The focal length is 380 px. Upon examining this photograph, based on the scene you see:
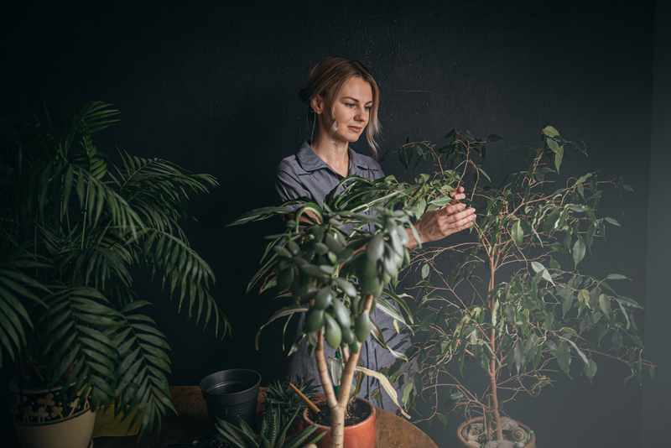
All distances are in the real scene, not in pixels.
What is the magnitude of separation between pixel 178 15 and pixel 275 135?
676 millimetres

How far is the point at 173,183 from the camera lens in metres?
1.12

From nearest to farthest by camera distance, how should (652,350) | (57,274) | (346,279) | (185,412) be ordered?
1. (346,279)
2. (57,274)
3. (185,412)
4. (652,350)

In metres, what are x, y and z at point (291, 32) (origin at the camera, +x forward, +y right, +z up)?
(1.72, -0.20, 0.86)

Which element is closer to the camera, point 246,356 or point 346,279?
point 346,279

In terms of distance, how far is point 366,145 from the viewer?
1818 mm

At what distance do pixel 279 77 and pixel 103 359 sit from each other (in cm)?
138

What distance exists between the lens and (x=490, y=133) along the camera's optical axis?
1738 mm

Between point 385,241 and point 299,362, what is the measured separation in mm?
976

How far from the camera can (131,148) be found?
179cm

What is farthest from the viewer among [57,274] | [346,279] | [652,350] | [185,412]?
[652,350]

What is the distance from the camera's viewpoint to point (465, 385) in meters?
1.86

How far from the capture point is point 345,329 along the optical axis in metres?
0.58

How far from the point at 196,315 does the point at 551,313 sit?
147cm

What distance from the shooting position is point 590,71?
1.67 meters

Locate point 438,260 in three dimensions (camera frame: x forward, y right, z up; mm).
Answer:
(1832, 491, -174)

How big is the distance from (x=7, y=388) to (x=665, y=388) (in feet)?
9.43

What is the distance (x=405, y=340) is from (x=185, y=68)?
4.94 feet

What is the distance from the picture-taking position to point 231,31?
1.72 meters

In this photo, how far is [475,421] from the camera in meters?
1.46

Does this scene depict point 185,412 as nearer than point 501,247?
Yes

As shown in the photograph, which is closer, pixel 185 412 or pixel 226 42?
pixel 185 412

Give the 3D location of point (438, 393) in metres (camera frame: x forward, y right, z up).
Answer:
(1.86, 0.50, -0.82)
